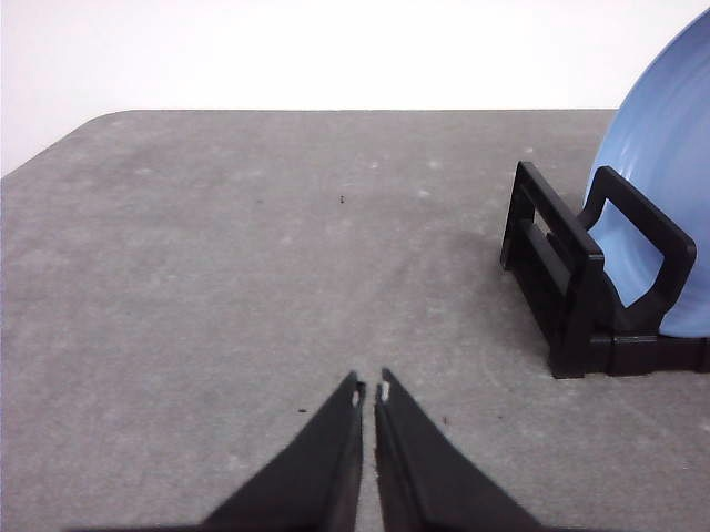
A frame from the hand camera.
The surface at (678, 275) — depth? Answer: 25.3 cm
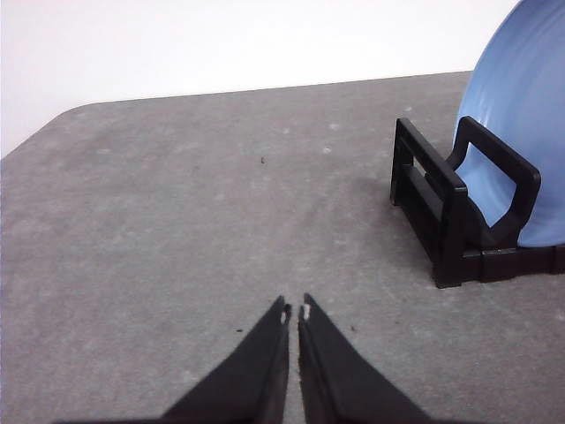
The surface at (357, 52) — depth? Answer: 67.2 cm
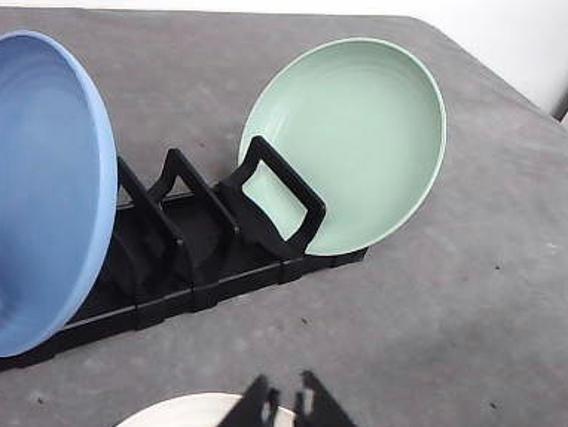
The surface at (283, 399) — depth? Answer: 11.3 cm
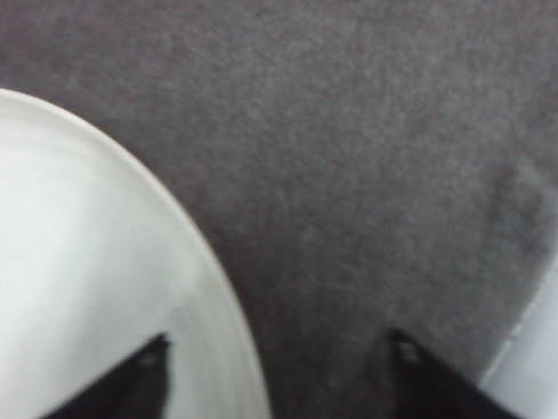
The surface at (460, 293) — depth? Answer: 12.4 cm
